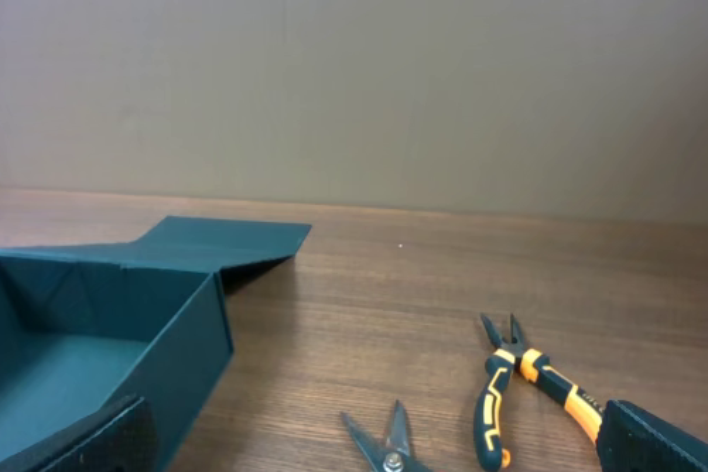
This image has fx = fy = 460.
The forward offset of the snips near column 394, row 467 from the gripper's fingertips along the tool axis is 127 mm.
